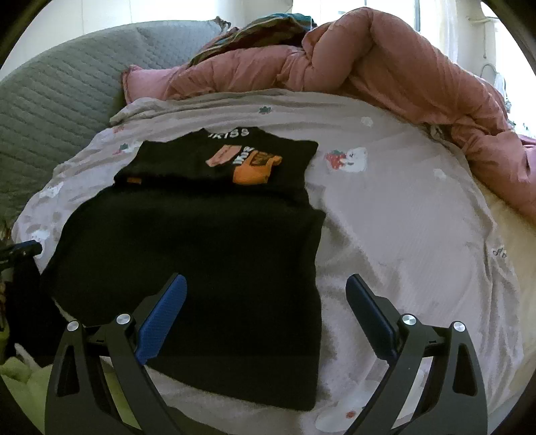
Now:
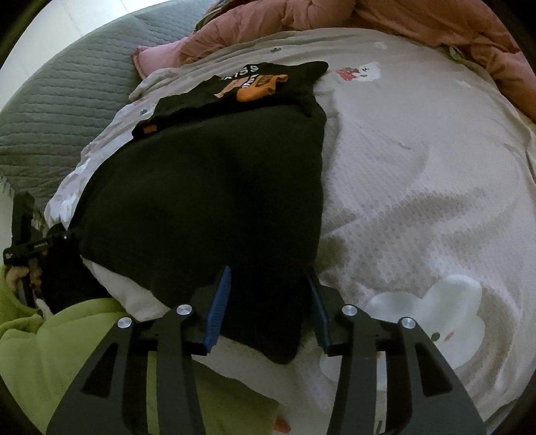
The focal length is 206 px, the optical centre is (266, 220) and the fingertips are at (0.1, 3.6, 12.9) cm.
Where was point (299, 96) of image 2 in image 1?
[295, 194]
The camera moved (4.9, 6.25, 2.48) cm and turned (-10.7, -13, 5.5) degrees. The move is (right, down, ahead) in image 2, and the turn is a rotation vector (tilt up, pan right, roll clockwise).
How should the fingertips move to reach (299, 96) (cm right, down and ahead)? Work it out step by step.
Same point in image 1: (295, 194)
Lens distortion: too large to triangulate
Estimated depth: about 21.7 cm
Right of the camera: about 4.1 cm
Down from the camera: about -15.1 cm
Offset = (right, down, depth) - fingertips = (4.1, -15.1, 21.7) - (0.1, 3.6, 12.9) = (4.0, -18.7, 8.8) cm
Would closing now pinch that exact spot? no
